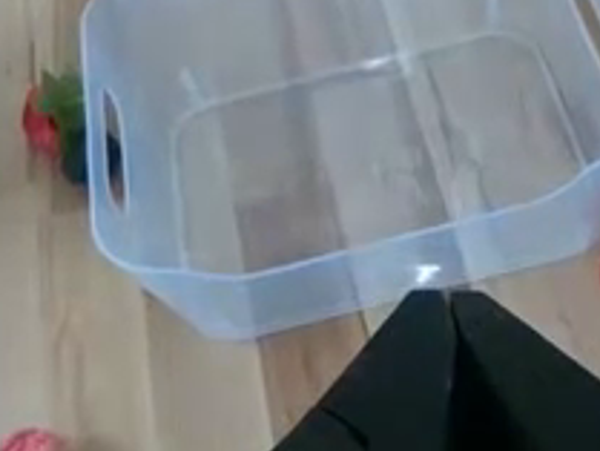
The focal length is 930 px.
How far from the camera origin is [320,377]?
35.6 cm

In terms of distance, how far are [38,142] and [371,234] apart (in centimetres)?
15.7

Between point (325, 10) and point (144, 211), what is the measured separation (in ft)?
0.444

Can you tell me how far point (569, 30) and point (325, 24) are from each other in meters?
0.115

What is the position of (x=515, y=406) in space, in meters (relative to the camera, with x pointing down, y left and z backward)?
(0.015, -0.018, -0.075)

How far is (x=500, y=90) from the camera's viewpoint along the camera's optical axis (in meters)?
0.404

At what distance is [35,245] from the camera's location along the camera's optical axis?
0.412 metres

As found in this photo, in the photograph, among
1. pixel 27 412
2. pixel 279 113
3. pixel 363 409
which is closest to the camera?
pixel 363 409

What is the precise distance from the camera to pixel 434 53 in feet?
1.382

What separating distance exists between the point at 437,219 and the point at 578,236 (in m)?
0.058

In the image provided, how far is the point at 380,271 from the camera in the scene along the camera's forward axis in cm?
34.3

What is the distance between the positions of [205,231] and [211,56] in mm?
96

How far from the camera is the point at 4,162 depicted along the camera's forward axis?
43.8cm

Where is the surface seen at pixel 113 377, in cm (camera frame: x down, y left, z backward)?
(5.9, 7.2, -37.4)

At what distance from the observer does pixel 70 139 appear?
415mm

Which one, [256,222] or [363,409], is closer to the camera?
[363,409]

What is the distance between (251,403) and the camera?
14.05 inches

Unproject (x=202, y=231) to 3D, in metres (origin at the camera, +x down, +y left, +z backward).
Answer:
(0.002, 0.040, -0.399)

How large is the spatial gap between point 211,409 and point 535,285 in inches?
5.22

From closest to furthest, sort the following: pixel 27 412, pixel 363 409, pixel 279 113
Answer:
pixel 363 409, pixel 27 412, pixel 279 113

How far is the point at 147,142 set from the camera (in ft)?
1.368

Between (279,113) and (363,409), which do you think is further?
(279,113)

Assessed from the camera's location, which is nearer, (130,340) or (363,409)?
(363,409)
